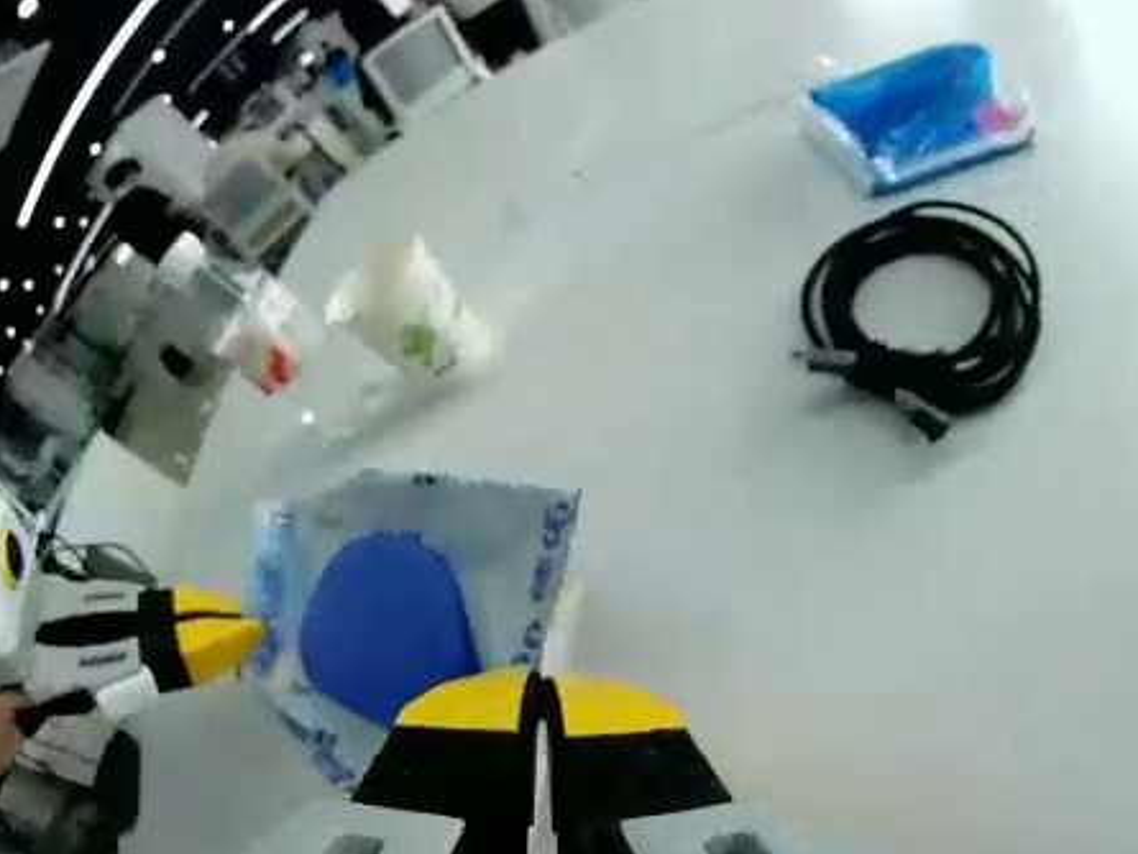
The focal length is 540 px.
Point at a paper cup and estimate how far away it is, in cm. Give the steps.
Pixel: (400, 305)
Edge pixels: (371, 347), (452, 290)
Size in the image = √((452 - 371)² + (347 - 290)²) = 99 px
True size ≈ 5.4 cm
Distance from the camera = focal length · true size / size in the image = 540 · 5.4 / 99 = 29.5 cm
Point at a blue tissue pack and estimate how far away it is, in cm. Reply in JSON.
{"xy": [921, 116], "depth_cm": 20.5}
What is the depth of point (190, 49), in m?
3.195
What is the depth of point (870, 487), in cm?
15.9
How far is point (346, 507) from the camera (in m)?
0.218
